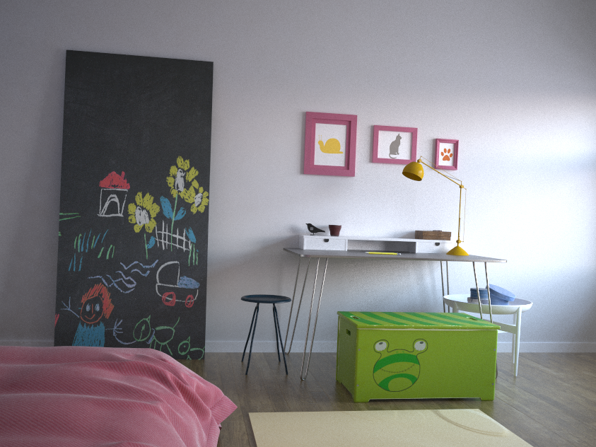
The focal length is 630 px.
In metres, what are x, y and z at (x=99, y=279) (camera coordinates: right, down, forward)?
(-1.30, 0.37, 4.10)

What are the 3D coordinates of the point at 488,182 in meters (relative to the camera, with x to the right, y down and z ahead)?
(1.43, -0.31, 4.71)

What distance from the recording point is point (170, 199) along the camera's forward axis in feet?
13.8

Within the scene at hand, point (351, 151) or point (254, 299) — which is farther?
point (351, 151)

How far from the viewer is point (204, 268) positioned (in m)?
4.22

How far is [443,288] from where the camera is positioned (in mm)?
4537

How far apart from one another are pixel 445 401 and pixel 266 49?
8.66 feet

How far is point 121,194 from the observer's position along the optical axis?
164 inches

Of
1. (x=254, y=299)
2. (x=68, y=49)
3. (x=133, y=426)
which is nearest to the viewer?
(x=133, y=426)

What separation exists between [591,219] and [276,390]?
294cm

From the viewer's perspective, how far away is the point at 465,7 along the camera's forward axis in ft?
15.3

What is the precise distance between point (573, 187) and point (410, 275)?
4.82 ft

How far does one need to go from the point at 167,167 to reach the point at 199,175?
0.70ft

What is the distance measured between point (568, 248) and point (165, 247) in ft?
10.0

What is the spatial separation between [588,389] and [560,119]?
211 cm

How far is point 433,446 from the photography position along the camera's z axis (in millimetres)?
2643

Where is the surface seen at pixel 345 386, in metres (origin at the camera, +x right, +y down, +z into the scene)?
(0.27, 0.92, 3.51)

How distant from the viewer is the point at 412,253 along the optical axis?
14.1 ft

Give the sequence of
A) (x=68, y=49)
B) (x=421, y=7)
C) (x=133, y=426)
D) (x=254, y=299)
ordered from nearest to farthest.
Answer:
(x=133, y=426) → (x=254, y=299) → (x=68, y=49) → (x=421, y=7)

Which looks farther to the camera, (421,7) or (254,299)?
(421,7)

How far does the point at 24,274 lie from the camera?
4.20 m

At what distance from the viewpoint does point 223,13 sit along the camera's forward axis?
4385 mm

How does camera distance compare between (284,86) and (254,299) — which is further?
(284,86)
